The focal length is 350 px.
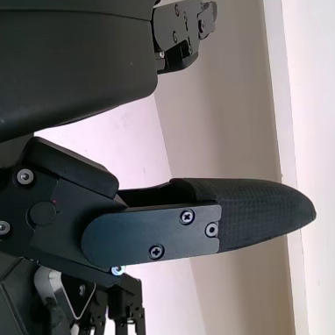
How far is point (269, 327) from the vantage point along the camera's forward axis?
0.585 meters

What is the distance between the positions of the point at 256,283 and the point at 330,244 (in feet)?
0.429

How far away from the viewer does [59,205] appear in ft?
0.242

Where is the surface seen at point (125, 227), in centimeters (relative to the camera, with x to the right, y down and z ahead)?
(-1.0, 1.4, 7.8)

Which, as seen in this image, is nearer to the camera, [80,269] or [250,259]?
[80,269]

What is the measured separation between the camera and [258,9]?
40.3cm

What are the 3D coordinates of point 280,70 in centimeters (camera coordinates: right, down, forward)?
(12.6, -11.0, 40.4)

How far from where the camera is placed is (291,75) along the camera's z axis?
422 mm

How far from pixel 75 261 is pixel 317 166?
432mm

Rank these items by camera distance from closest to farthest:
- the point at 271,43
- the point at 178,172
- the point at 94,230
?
the point at 94,230, the point at 271,43, the point at 178,172

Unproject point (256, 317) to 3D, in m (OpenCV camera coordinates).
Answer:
(0.144, 0.246, 0.583)

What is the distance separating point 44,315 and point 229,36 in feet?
1.216

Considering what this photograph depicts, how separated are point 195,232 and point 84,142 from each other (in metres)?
0.248

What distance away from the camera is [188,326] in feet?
1.804

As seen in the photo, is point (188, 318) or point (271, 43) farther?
point (188, 318)

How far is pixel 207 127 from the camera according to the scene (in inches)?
18.87

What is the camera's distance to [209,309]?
59.8 cm

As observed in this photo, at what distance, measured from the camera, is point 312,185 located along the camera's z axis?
0.466 meters

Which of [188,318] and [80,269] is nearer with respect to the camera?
[80,269]

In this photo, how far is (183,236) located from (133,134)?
0.337 m

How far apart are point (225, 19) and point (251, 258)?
34.3 cm

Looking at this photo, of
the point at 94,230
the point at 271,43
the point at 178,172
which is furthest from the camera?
the point at 178,172

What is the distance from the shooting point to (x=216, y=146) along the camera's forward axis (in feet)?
1.594
